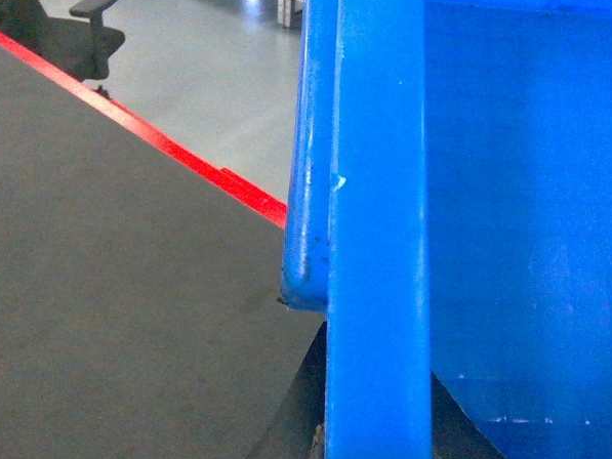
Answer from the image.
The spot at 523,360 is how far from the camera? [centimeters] 21
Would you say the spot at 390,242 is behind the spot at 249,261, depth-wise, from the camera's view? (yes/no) No
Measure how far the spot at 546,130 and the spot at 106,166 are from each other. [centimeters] 58
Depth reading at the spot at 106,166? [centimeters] 62
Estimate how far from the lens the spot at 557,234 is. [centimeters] 23
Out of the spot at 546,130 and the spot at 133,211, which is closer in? spot at 546,130
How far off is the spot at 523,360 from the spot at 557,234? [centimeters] 7
